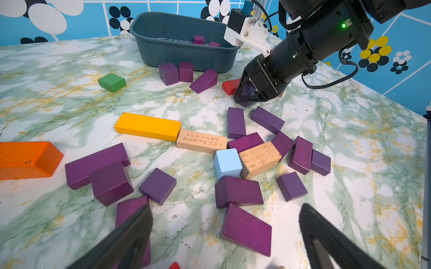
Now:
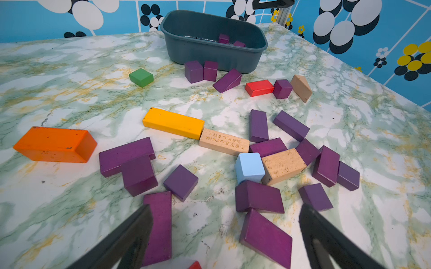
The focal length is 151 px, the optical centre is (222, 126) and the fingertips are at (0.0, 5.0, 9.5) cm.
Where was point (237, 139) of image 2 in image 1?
[215, 137]
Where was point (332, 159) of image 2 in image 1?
[306, 148]
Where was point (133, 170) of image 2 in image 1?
[104, 179]
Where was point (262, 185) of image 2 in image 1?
[241, 179]
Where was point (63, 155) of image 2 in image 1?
[22, 171]
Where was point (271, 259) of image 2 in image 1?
[251, 250]
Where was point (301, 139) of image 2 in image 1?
[277, 132]
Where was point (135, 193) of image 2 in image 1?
[107, 202]
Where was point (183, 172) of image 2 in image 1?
[160, 175]
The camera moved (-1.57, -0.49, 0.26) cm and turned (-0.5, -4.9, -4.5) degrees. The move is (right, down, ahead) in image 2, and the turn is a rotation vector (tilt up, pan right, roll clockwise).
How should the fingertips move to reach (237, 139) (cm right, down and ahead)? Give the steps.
In image 1: (215, 137)
Lens distortion: small
Without the rotation = (215, 137) rotated by (0.5, 4.9, 4.5) degrees = (227, 136)
Shift in x = 227 - 237 = -10 px
Pixels from centre = 227 - 222 = 5 px
Depth = (focal length * move right - pixels from centre * move ahead) / shift = (151 * (-1.57) - 5 * 0.26) / (-10) = (-237.07 - 1.3) / (-10) = -238.37 / (-10) = 23.8 cm
Right of the camera ~ 2.3 cm
Down from the camera ~ 1.9 cm
From the fingertips = (right, down, depth) - fingertips = (2.3, 1.9, 23.8) - (0.0, 5.0, 9.5) = (2.3, -3.1, 14.3) cm
Between the fingers? no
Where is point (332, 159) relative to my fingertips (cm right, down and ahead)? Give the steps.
In image 1: (306, 148)
Lens distortion: small, but non-square pixels can throw off triangulation
Depth ~ 24.3 cm
Right of the camera ~ 17.7 cm
Down from the camera ~ 5.1 cm
From the fingertips = (right, down, depth) - fingertips = (17.7, 5.1, 24.3) - (0.0, 5.0, 9.5) = (17.7, 0.1, 14.8) cm
Between the fingers? no
